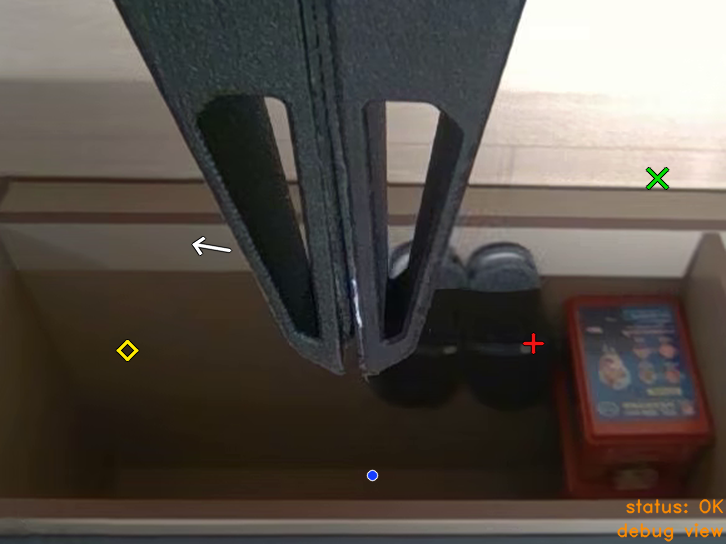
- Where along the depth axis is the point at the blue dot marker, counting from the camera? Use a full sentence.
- From the lens, the point at the blue dot marker is about 122.4 cm away.
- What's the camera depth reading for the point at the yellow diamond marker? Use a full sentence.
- The camera sees the point at the yellow diamond marker at a depth of 105.3 cm.
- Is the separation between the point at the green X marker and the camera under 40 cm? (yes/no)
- no
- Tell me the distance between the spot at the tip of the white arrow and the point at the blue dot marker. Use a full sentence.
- As the crow flies, the spot at the tip of the white arrow to the point at the blue dot marker is 49.4 cm.
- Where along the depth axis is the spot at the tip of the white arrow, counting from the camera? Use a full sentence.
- From the viewpoint of this photo, the spot at the tip of the white arrow is 92.7 cm away.
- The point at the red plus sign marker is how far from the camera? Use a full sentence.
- Seen from the camera, the point at the red plus sign marker lies at a depth of 97.1 cm.
